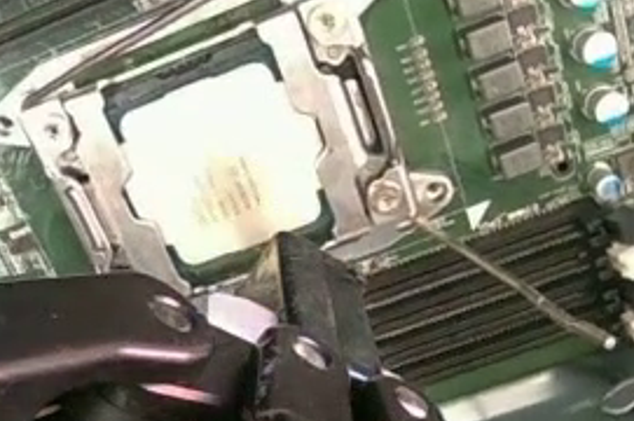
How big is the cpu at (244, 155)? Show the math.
Actual size ≈ 4.9 cm
Edge pixels: (129, 199), (313, 130)
Size in the image = sqrt((313 - 129)^2 + (199 - 130)^2) = 197 px
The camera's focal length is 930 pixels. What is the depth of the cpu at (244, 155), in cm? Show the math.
Depth = focal length * actual size / size in the image = 930 * 4.9 / 197 = 23.1 cm
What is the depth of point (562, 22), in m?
0.22
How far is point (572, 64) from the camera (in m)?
0.23
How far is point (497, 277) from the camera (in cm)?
25.0
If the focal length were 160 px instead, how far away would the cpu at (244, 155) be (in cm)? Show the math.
Depth = focal length * actual size / size in the image = 160 * 4.9 / 197 = 4.0 cm
